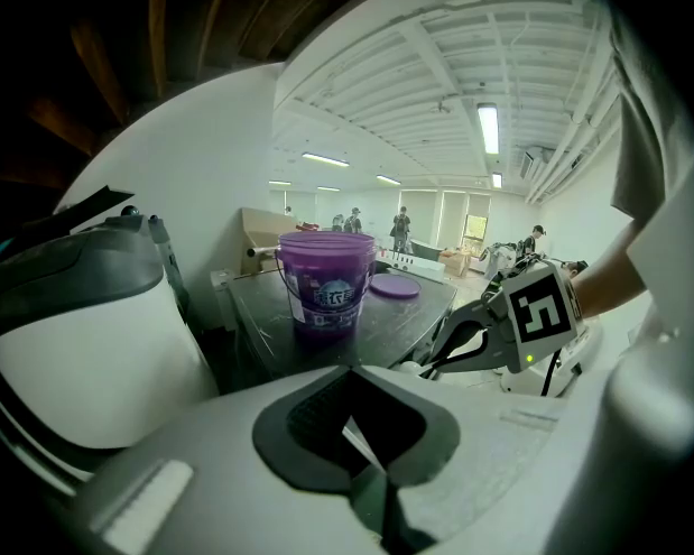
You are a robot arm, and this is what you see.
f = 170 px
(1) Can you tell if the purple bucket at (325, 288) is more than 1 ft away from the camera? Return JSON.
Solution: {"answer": false}
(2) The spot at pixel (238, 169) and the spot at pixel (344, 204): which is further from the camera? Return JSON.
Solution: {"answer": "spot at pixel (344, 204)"}
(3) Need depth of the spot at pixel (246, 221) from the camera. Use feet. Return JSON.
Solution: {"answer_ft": 3.8}
